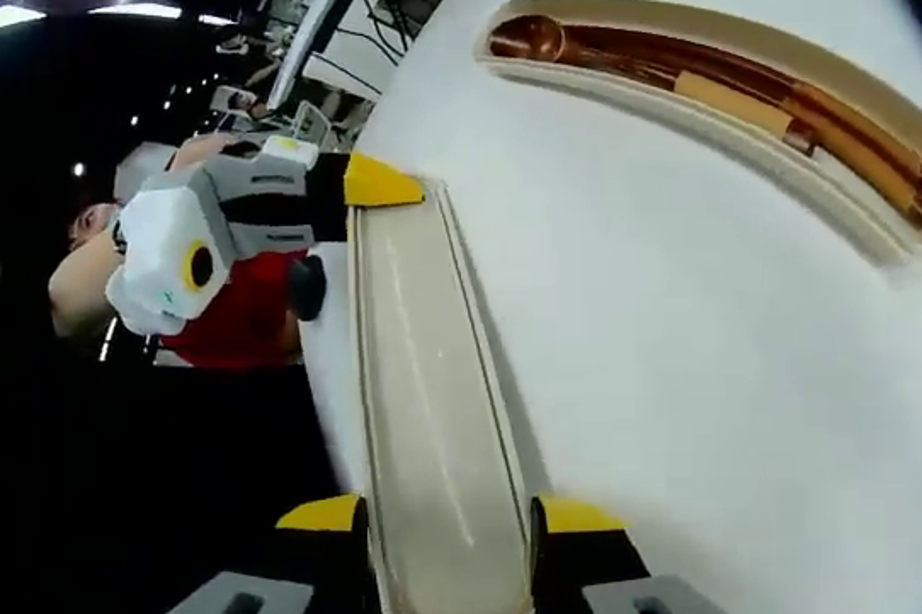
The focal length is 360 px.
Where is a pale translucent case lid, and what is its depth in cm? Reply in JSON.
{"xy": [426, 402], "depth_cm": 13.4}
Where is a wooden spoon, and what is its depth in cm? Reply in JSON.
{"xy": [533, 38], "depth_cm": 13.5}
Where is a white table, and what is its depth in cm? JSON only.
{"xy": [694, 383], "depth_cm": 9.1}
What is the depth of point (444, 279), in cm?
16.5
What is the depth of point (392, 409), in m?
0.13
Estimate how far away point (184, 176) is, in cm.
14.3
